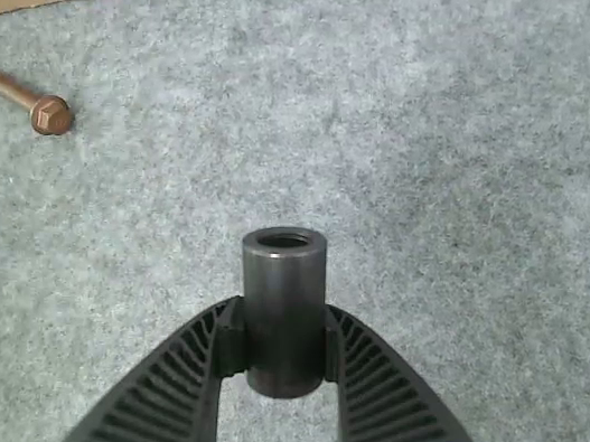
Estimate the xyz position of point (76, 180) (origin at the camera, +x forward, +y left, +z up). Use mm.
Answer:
(259, 109, 20)

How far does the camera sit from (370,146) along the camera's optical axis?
0.765 ft

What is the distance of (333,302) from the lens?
221 millimetres

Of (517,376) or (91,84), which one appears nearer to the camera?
(517,376)

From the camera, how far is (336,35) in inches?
9.79

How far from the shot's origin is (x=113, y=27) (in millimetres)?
276

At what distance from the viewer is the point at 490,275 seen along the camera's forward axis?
0.690 feet

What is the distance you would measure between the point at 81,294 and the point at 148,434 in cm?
17.7

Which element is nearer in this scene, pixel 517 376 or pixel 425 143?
pixel 517 376

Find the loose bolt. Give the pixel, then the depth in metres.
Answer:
(21, 97), 0.263 metres

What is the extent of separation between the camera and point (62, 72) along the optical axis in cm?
27.6

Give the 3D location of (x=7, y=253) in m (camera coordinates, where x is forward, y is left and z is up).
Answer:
(0.258, 0.143, -0.016)

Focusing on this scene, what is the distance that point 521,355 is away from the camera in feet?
0.661

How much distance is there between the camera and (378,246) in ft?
0.730

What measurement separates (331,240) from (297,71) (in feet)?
0.282

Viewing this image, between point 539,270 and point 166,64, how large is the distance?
204mm

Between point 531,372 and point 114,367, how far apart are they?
181 millimetres

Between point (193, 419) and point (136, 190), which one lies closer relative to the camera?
point (193, 419)
